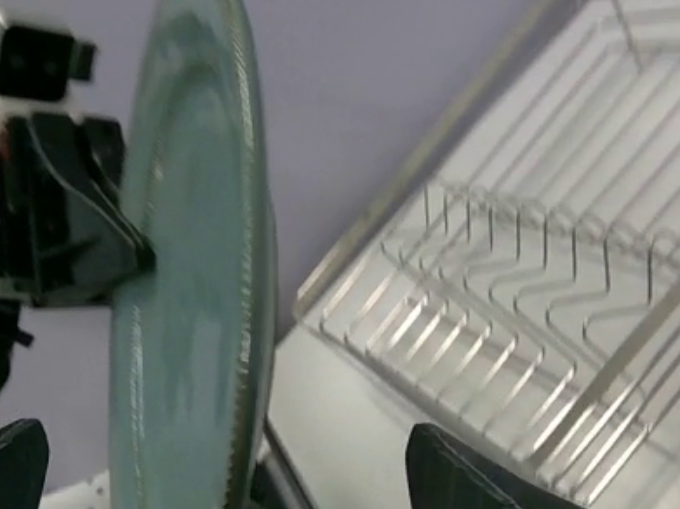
**Question:** Before grasping the teal plate located at column 167, row 363, does the gripper need to go left? Return JSON.
**Answer:** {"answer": true}

**Question:** Tell me the distance from the viewpoint to the teal plate located at column 167, row 363. Report lengths in cm. Return JSON.
**Answer:** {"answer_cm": 25.1}

